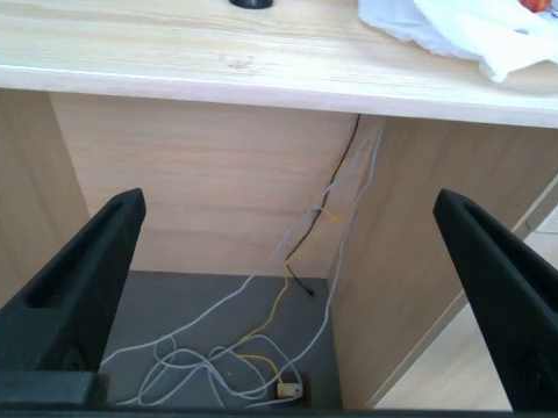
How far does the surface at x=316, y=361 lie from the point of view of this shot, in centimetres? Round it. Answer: 112
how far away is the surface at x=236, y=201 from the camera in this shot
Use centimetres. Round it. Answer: 104
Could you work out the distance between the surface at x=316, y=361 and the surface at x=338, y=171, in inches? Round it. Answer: 22
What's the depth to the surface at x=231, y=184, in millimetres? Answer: 996
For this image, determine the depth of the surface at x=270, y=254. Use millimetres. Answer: 1207
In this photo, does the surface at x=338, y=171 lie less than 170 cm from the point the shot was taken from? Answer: yes
